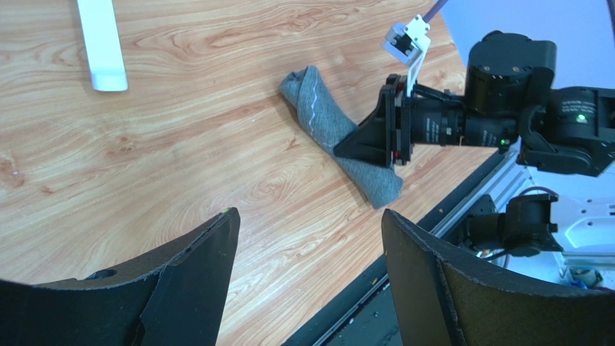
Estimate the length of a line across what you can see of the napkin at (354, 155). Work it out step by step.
Real size ≈ 22.4 cm
Edge pixels: (290, 73), (391, 202)
Apparent size = sqrt((391 - 290)^2 + (202 - 73)^2) = 164 px
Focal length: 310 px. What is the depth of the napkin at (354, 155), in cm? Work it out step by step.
Distance from the camera = focal length * real size / apparent size = 310 * 22.4 / 164 = 42.3 cm
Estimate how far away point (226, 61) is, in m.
0.392
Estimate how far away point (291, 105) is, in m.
0.430
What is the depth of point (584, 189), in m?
0.662
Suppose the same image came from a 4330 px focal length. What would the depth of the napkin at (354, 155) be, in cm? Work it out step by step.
Distance from the camera = focal length * real size / apparent size = 4330 * 22.4 / 164 = 591.4 cm
